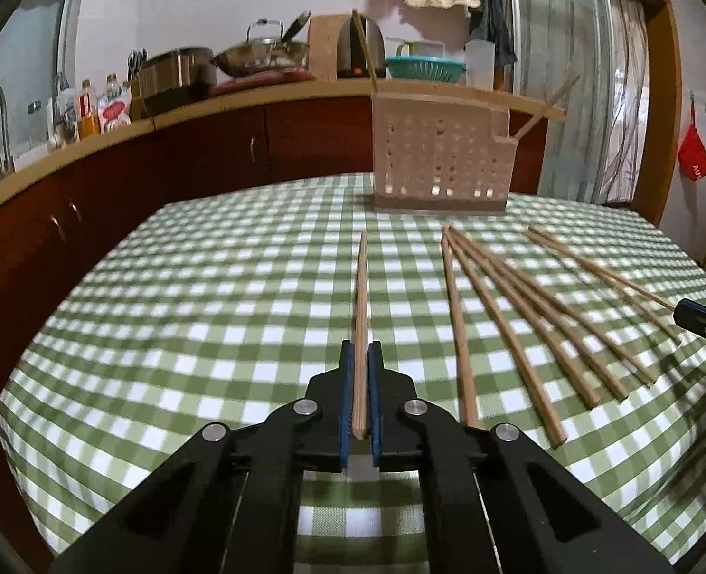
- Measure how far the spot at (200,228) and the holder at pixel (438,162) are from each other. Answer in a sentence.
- The spot at (200,228) and the holder at pixel (438,162) sit about 31.4 cm from each other.
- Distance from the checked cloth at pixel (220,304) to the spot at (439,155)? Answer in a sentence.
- The distance from the spot at (439,155) to the checked cloth at pixel (220,304) is 27.9 cm.
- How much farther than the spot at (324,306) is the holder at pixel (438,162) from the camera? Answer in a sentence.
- The holder at pixel (438,162) is farther from the camera than the spot at (324,306) by 9.3 cm.
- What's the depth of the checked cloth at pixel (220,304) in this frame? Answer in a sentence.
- Measured from the camera, the checked cloth at pixel (220,304) is 21.8 cm away.
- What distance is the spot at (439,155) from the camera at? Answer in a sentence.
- From where the picture was taken, the spot at (439,155) is about 30.4 cm away.
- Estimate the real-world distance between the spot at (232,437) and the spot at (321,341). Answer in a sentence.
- The spot at (232,437) and the spot at (321,341) are 12.3 cm apart.
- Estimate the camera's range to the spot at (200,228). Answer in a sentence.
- The image puts the spot at (200,228) at a depth of 34.9 cm.
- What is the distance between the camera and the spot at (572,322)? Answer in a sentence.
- The image puts the spot at (572,322) at a depth of 18.5 cm.
